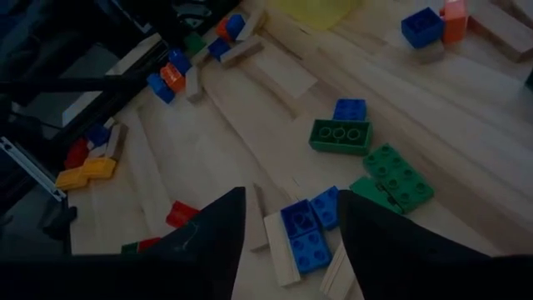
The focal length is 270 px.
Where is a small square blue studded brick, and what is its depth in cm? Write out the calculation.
Pixel: (351, 107)
Opposite edges: (335, 110), (366, 110)
Span in the image = 366 - 335 = 31 px
Real span ~ 3.4 cm
Distance from the camera = focal length * real span / span in the image = 270 * 3.4 / 31 = 29.6 cm
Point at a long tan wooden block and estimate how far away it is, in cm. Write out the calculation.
Pixel: (287, 274)
Opposite edges: (269, 215), (290, 284)
Span in the image = sqrt((290 - 269)**2 + (284 - 215)**2) = 72 px
Real span ~ 7.1 cm
Distance from the camera = focal length * real span / span in the image = 270 * 7.1 / 72 = 26.6 cm
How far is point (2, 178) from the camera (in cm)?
57.7
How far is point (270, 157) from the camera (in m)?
0.35
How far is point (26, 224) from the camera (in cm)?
202.7
